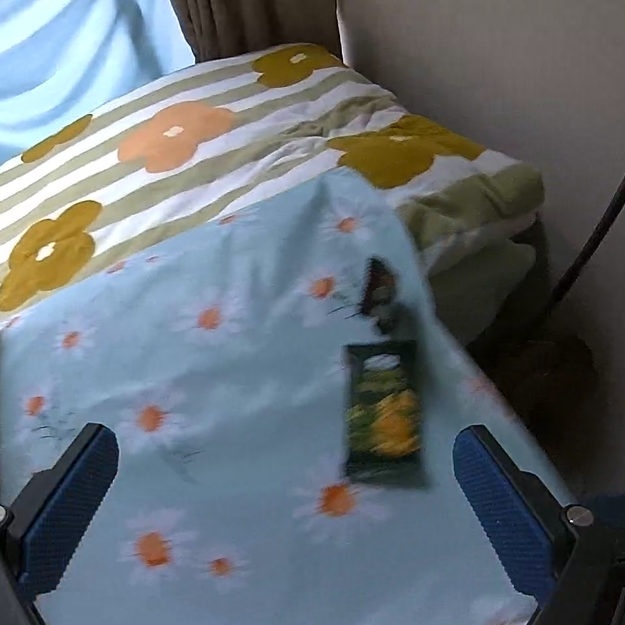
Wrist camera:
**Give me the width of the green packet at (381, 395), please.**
I'd put it at 4 cm.

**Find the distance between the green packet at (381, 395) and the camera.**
23 cm or so.

